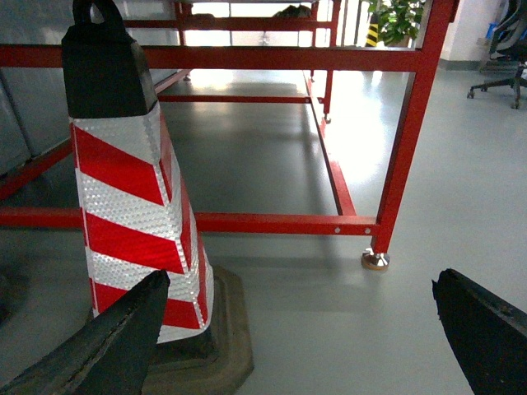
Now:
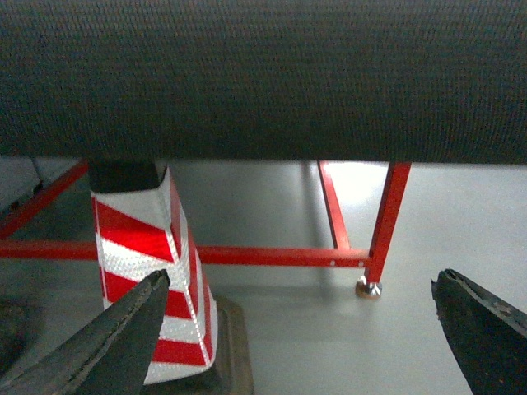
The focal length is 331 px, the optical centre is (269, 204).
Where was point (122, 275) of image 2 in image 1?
[105, 217]
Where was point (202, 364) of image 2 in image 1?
[196, 326]
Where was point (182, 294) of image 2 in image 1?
[172, 242]
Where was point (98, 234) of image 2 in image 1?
[78, 169]
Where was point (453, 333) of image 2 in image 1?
on the gripper
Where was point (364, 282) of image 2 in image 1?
[370, 253]
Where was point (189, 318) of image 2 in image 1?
[181, 272]
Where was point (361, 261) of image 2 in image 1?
[367, 227]
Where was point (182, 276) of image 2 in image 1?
[173, 221]
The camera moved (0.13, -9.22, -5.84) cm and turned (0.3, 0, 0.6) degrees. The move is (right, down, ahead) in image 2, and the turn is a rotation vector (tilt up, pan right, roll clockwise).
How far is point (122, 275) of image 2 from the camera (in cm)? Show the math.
Same point in image 1: (105, 217)
Lens distortion: small
Corrected for the turn = (105, 217) rotated by (-0.3, 0, -0.6) degrees = (105, 220)
Shift in y = 220 - 275 = -55 px
Pixels from centre = 220 - 204 = 16 px
Depth = (focal length * move down - pixels from centre * move ahead) / shift = (331 * (-9.22) - 16 * (-5.84)) / (-55) = (-3051.82 - (-93.44)) / (-55) = -2958.38 / (-55) = 53.8 cm
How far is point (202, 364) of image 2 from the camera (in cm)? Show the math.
Same point in image 1: (196, 326)
Lens distortion: small
Corrected for the turn = (196, 326) rotated by (-0.3, 0, -0.6) degrees = (197, 329)
Shift in y = 329 - 364 = -35 px
Pixels from centre = 329 - 204 = 125 px
Depth = (focal length * move down - pixels from centre * move ahead) / shift = (331 * (-9.22) - 125 * (-5.84)) / (-35) = (-3051.82 - (-730)) / (-35) = -2321.82 / (-35) = 66.3 cm
